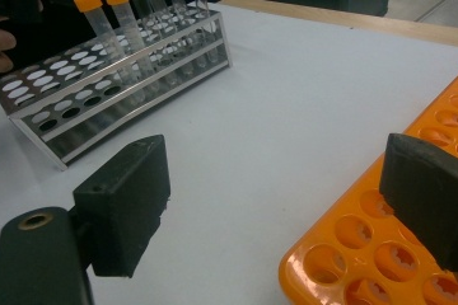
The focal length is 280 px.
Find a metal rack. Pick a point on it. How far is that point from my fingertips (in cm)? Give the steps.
Where the fingertips would meet: pixel (277, 168), depth ≈ 11.2 cm
Metal rack: pixel (93, 104), depth ≈ 29.5 cm
Ahead = object depth - fingertip depth = 29.5 - 11.2 = 18.3 cm
Right of the fingertips ≈ -18.2 cm
Down from the fingertips ≈ -5.7 cm
Total distance = sqrt(ahead^2 + right^2 + down^2) = sqrt(18.3^2 + (-18.2)^2 + (-5.7)^2) = 26.4 cm
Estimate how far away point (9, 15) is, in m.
0.224
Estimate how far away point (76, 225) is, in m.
0.065
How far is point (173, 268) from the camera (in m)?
0.190
